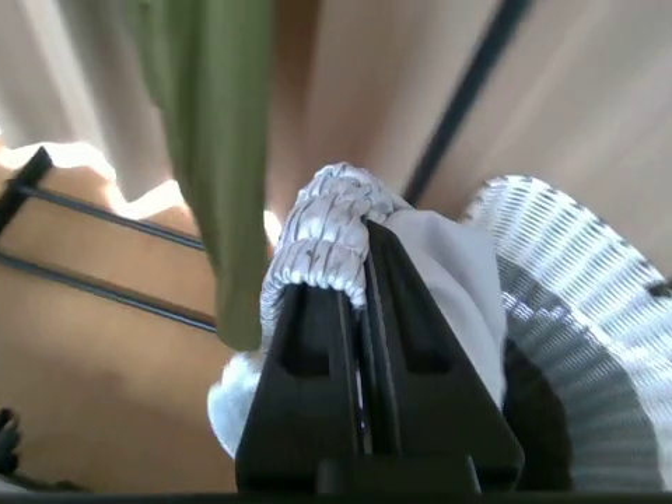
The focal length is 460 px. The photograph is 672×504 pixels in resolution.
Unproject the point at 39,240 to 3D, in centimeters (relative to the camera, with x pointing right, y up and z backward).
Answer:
(-57.4, 2.3, -84.5)

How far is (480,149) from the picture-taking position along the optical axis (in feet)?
2.128

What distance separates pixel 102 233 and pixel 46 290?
0.481ft

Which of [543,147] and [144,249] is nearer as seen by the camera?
[543,147]

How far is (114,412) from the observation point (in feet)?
2.445

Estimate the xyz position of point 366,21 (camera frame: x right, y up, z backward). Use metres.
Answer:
(0.036, 0.274, -0.537)

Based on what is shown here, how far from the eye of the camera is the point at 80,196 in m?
0.890

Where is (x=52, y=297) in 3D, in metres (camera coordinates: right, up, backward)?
(-0.522, -0.084, -0.804)

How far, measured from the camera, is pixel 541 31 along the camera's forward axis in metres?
0.526

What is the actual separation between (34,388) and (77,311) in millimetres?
145

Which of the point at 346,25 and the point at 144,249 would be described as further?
the point at 144,249

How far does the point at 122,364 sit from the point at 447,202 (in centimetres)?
62.9

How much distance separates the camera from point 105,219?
0.884 metres

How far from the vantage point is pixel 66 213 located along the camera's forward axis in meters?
0.878

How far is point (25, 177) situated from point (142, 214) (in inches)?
9.81

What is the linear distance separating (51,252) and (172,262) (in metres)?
0.231

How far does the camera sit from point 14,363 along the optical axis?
74.7cm

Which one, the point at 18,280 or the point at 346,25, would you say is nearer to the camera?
the point at 346,25

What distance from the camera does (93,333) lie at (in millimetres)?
790

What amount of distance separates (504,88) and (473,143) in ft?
0.272

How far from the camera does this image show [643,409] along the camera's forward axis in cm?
57.7
